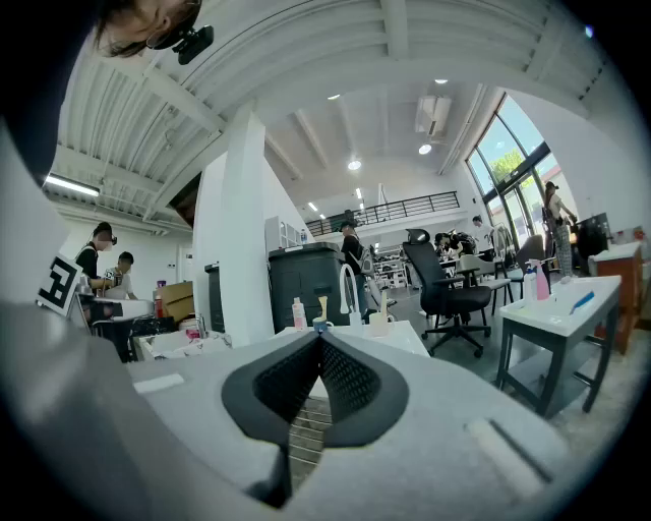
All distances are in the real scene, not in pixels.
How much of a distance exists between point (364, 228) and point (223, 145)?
212.75 inches

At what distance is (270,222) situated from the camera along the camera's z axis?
7.891 feet

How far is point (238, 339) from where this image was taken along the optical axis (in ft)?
2.514

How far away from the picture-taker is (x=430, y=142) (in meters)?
4.170

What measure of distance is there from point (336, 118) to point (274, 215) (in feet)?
13.260

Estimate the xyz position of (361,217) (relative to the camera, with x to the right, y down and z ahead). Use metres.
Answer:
(1.548, -1.703, 6.211)

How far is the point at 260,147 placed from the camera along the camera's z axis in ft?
3.710

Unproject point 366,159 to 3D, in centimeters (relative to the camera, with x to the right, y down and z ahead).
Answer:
(170.9, -400.9, 549.9)

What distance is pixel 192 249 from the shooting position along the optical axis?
1322mm

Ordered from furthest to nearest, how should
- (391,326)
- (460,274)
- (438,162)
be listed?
(438,162)
(460,274)
(391,326)

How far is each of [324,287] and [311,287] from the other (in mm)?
88

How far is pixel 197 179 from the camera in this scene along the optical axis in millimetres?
1631

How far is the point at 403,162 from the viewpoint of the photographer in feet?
17.055

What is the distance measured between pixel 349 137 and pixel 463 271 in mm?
5472

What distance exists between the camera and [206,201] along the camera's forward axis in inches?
57.66

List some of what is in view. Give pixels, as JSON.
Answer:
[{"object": "blue cup", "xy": [321, 328]}]

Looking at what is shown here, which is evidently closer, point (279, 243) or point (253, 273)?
point (253, 273)

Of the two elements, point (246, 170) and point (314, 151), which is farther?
point (314, 151)
